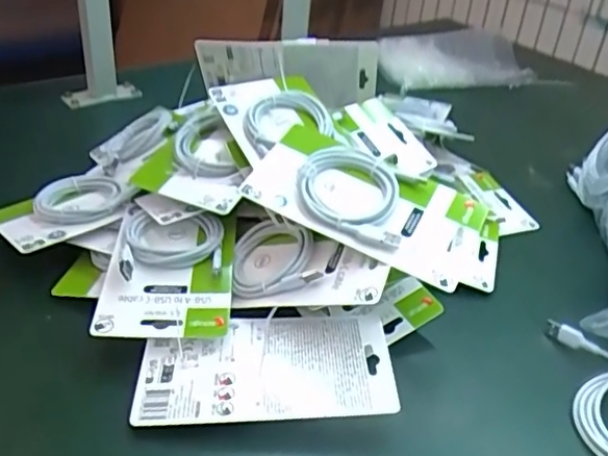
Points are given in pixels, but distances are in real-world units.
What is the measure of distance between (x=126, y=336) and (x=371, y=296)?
7.29 inches

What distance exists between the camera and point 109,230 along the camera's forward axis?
56.6 cm

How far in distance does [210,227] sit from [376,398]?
20.3 cm

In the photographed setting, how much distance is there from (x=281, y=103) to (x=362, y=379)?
24.5cm

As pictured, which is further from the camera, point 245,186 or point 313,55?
point 313,55

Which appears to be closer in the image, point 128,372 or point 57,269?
point 128,372

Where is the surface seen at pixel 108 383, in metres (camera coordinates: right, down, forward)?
(-0.143, 0.114, 0.467)

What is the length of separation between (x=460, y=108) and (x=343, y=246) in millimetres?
440

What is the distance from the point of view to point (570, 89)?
2.886ft

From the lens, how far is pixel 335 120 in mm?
561

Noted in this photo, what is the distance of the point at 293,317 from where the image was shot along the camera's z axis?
503 millimetres

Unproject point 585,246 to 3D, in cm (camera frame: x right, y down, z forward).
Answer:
(28.1, 1.8, 63.4)

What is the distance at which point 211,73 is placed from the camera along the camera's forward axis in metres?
0.609

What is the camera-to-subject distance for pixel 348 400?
0.438m

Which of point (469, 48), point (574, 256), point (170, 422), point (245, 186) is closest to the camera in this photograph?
point (170, 422)

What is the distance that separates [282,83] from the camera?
22.58 inches

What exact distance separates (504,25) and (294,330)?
1.097m

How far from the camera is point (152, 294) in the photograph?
1.641 feet

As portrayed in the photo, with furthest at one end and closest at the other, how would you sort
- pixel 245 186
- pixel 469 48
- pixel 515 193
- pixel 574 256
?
pixel 469 48
pixel 515 193
pixel 574 256
pixel 245 186

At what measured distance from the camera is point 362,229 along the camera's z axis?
1.534ft

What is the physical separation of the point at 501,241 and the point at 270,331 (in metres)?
0.252

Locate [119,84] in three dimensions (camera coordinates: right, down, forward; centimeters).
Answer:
(-26.7, -20.7, 92.0)

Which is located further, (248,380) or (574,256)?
(574,256)
